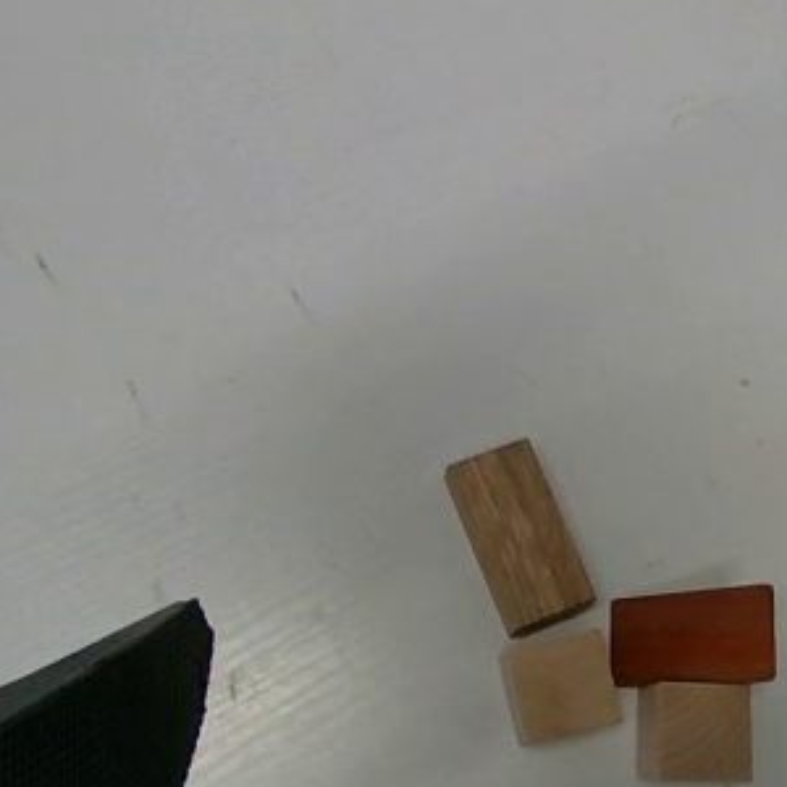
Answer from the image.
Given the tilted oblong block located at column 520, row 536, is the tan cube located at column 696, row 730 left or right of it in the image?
Right.
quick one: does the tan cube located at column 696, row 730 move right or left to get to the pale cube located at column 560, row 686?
Left.
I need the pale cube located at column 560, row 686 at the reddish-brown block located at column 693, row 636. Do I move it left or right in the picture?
Right.
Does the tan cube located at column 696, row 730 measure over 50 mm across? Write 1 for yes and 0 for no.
0
